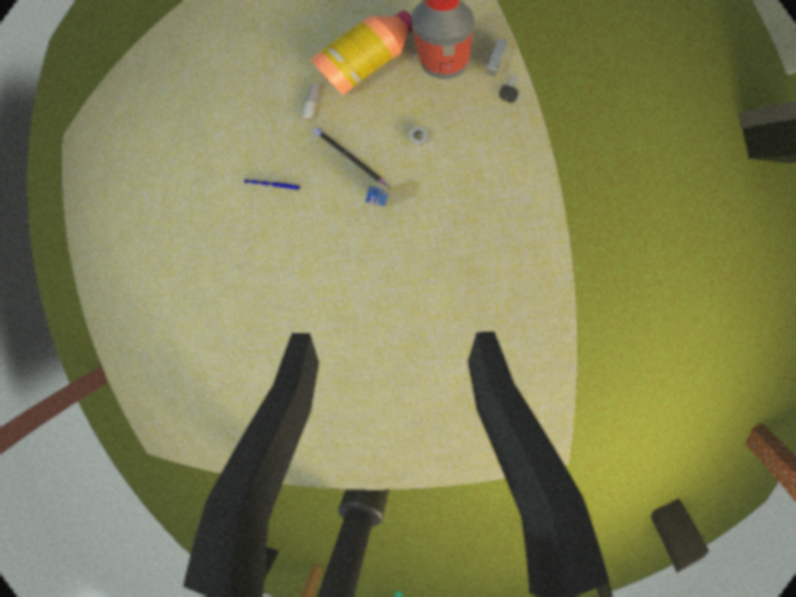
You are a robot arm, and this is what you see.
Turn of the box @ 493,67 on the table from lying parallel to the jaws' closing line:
69 deg
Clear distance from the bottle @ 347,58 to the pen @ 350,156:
0.052 m
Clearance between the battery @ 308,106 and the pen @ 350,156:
0.013 m
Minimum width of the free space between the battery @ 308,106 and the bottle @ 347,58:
0.012 m
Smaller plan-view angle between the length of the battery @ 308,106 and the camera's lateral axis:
80 deg
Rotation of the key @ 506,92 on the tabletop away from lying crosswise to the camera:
71 deg
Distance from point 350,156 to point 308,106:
0.089 m
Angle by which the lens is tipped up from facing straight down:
17 deg
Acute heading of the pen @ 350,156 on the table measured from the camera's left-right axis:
41 deg
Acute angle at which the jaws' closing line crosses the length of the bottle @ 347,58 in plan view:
38 deg
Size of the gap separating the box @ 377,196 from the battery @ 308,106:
0.129 m
